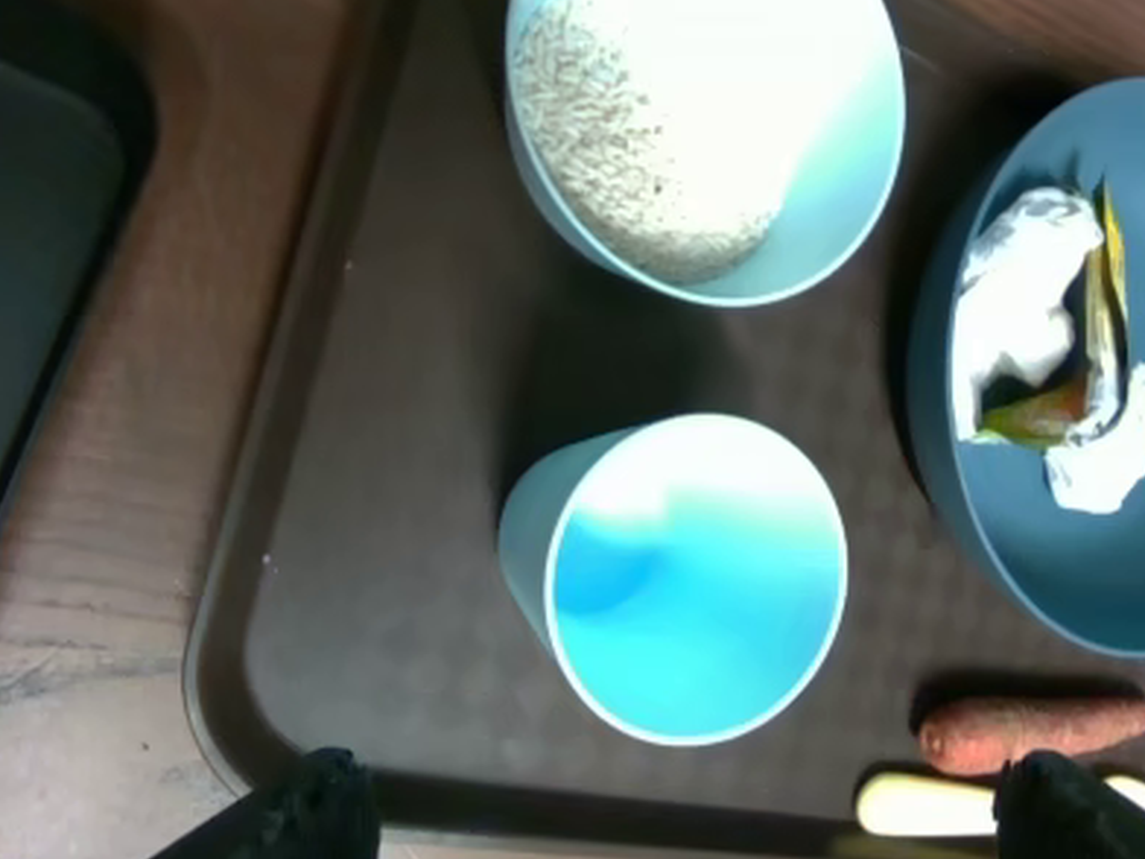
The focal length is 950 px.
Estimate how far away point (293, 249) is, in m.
0.255
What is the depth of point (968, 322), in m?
0.330
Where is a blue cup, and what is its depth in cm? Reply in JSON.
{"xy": [670, 527], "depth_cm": 29.4}
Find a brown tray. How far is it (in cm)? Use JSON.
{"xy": [471, 352], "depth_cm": 27.6}
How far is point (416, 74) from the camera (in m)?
0.265
